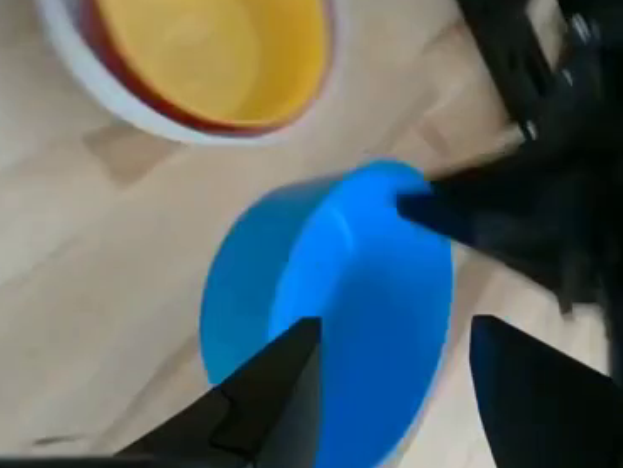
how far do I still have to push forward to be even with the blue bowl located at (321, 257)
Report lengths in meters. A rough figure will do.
About 0.12 m

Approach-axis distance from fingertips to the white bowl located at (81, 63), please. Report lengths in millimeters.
About 151 mm

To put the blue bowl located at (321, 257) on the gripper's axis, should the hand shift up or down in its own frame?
Down

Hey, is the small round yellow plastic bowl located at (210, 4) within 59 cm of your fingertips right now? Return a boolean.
True

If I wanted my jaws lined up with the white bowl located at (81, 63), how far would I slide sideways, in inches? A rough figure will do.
5 in to the left

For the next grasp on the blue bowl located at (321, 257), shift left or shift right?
Left

